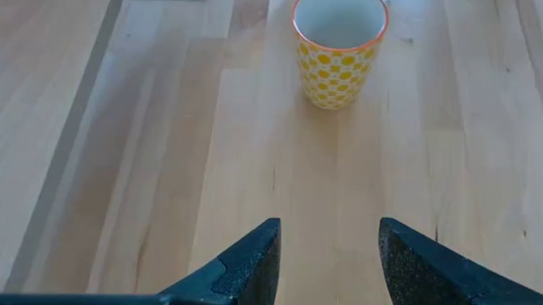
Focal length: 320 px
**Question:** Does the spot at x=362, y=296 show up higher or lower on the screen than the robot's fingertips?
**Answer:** lower

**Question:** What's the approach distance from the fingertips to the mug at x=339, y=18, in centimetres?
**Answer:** 26.2 cm

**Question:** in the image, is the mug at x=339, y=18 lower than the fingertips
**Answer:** no

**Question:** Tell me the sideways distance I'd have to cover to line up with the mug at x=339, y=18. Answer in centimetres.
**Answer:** 2.9 cm to the right

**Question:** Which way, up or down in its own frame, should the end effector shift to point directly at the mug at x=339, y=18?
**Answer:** up

